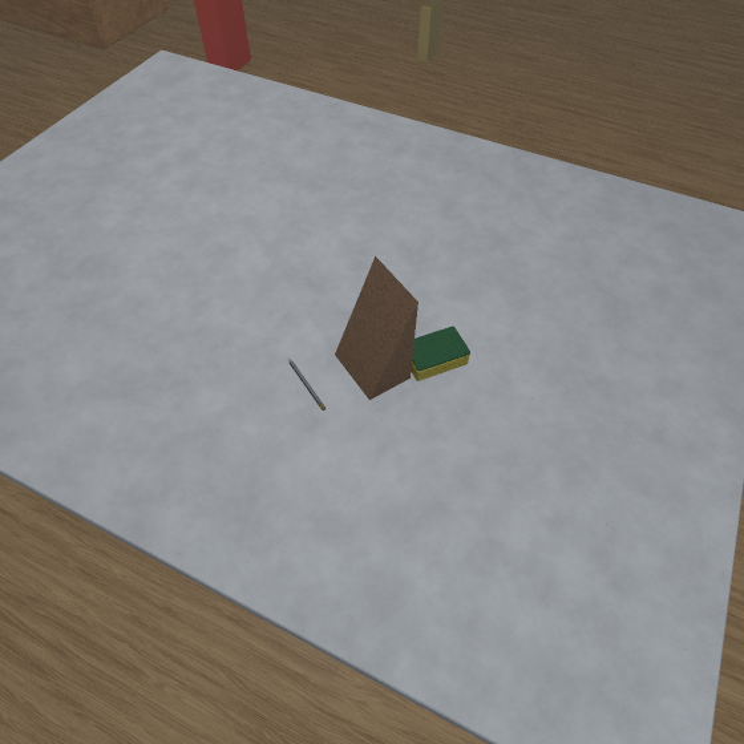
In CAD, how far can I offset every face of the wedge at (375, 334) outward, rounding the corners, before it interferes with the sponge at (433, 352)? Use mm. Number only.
7
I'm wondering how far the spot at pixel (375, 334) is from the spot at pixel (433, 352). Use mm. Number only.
113
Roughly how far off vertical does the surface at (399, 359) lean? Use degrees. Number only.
0
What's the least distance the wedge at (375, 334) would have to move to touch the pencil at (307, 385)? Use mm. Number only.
67
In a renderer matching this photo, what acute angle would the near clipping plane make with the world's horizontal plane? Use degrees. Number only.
35
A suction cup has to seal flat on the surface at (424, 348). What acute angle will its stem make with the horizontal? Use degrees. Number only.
90
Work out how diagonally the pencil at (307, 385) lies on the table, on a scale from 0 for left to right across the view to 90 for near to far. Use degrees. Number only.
57
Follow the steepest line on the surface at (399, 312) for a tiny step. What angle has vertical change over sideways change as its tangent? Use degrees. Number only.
67
